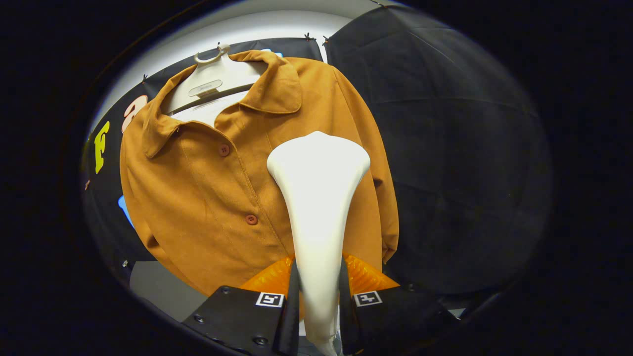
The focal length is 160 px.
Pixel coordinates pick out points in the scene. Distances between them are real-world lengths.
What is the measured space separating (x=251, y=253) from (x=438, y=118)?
67.9 cm

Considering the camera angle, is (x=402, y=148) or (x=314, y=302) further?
(x=402, y=148)

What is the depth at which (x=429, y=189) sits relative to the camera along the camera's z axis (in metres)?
0.53

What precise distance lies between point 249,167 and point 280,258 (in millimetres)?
142

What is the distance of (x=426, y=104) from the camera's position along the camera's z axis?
43.6 centimetres

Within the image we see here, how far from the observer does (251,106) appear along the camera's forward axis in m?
0.15

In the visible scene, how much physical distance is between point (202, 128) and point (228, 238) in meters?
0.15

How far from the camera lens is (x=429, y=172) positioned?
51.1 cm

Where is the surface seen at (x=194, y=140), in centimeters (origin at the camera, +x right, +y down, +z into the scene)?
(-14.2, -5.7, 13.6)

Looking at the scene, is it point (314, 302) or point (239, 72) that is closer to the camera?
point (314, 302)

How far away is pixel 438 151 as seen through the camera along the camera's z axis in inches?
17.99

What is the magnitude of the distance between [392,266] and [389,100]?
1.01m

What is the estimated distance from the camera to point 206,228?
0.16m

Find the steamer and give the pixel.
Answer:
(316, 198)

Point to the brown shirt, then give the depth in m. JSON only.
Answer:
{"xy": [207, 198], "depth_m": 0.157}

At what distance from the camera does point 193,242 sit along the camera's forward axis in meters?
0.15

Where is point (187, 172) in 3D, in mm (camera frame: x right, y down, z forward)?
(-155, -16, 142)

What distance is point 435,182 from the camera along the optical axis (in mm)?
496

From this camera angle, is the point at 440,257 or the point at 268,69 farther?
the point at 440,257
